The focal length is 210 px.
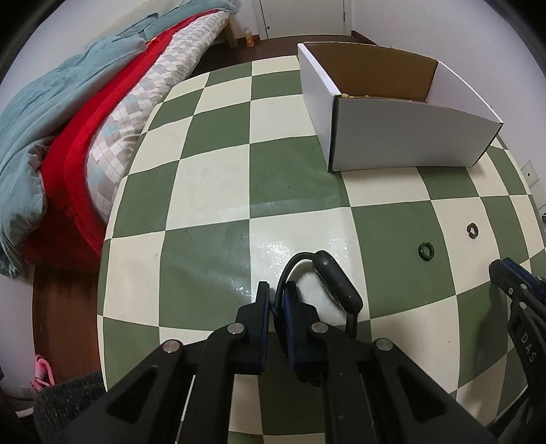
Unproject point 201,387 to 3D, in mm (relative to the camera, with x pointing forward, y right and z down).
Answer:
(44, -20, 43)

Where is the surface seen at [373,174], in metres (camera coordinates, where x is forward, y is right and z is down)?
(0.154, 0.081, -0.047)

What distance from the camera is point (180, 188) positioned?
0.577 feet

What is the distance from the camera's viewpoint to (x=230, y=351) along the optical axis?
2.49 inches

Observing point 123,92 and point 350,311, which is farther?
point 123,92

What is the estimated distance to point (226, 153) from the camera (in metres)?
0.183

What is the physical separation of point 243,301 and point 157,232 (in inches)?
3.86

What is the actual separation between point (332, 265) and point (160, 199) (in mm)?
161

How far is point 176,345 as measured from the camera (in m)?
0.061

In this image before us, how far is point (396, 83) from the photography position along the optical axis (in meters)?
0.172

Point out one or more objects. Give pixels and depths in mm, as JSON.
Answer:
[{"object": "checkered table", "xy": [212, 171], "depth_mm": 177}, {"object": "black smartwatch", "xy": [336, 278], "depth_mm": 103}]

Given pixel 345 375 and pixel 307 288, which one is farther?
pixel 307 288

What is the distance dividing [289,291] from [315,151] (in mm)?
122

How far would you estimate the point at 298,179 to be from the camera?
0.529 feet

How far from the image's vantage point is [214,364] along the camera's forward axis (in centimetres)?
5.4

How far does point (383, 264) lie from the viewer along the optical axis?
127 mm

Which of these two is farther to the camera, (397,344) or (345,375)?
(397,344)

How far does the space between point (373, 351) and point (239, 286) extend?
0.313 ft
